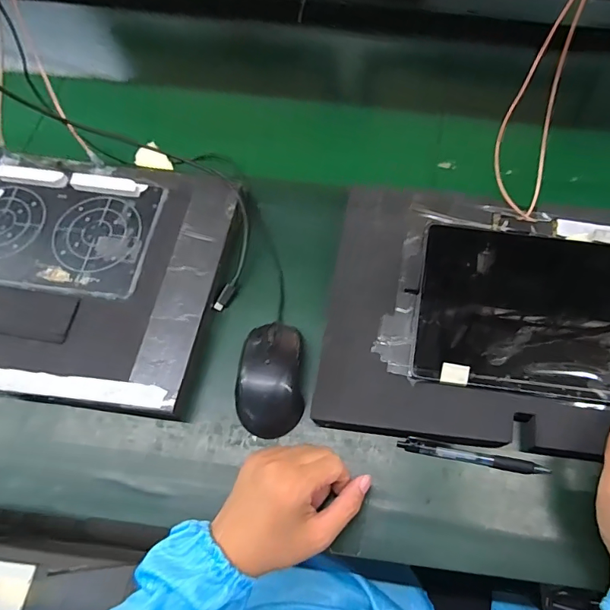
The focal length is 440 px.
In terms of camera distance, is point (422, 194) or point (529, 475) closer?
point (529, 475)

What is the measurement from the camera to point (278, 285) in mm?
489

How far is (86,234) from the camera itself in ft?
1.663

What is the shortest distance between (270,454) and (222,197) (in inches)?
11.16

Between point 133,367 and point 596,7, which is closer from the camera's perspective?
point 133,367

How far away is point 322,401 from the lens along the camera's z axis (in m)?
0.407

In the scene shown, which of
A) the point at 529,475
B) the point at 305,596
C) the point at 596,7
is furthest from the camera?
the point at 596,7

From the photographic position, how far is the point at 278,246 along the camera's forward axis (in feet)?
1.668

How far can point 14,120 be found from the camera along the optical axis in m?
0.659

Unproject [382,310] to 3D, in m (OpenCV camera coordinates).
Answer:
(0.079, 0.008, 0.431)

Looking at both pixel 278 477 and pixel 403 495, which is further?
pixel 403 495

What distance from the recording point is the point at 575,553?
0.334m

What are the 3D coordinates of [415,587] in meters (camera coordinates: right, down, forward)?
(0.140, 0.358, 0.505)

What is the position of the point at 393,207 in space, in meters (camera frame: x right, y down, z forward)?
(0.098, -0.099, 0.479)

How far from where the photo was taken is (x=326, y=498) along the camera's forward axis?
0.367 metres

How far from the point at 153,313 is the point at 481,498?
35.9 cm

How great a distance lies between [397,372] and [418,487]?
0.107 meters

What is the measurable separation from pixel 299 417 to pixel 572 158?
18.27 inches

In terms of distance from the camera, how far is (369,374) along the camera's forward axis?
1.347 feet

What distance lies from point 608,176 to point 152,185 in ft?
1.712

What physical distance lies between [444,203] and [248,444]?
31.9 centimetres

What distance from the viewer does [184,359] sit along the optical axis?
43.8cm

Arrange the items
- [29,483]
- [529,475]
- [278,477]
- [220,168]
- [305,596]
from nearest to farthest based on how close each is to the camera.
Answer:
[278,477], [529,475], [29,483], [305,596], [220,168]
